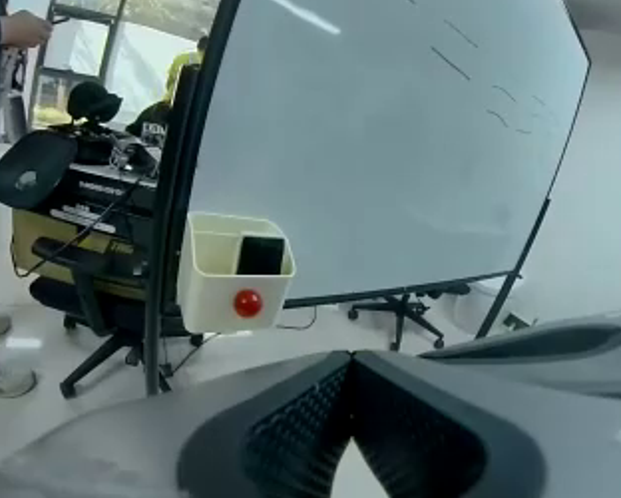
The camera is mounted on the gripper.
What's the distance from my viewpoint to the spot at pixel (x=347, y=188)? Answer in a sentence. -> The depth of the spot at pixel (x=347, y=188) is 0.45 m.
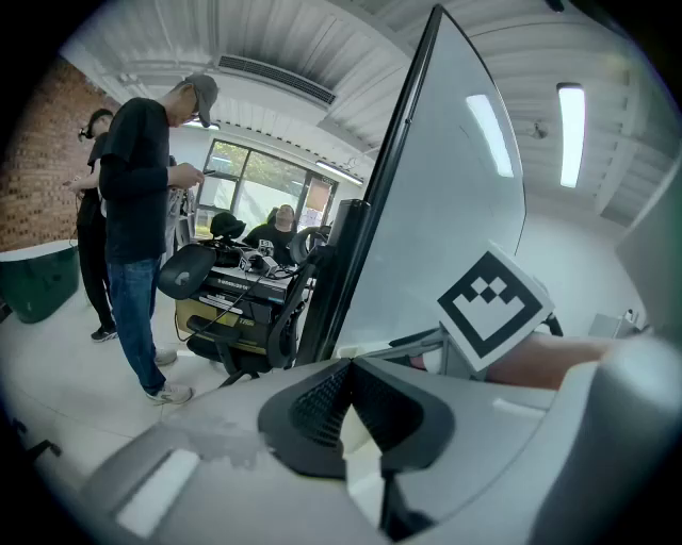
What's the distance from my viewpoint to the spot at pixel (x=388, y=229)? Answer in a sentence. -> The depth of the spot at pixel (x=388, y=229) is 0.17 m.
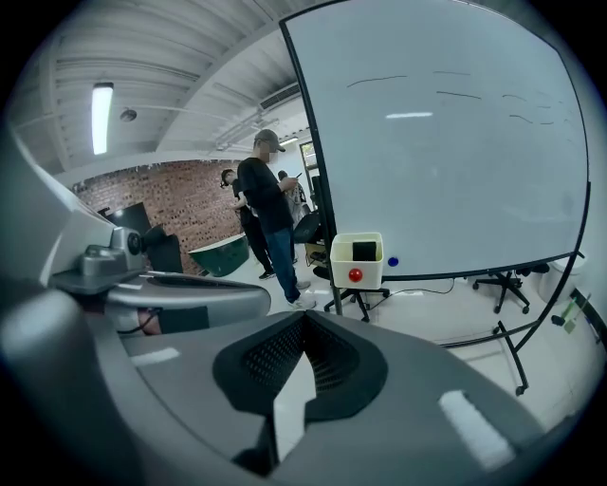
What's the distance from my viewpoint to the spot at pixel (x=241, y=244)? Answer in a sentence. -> The depth of the spot at pixel (x=241, y=244) is 2.86 m.
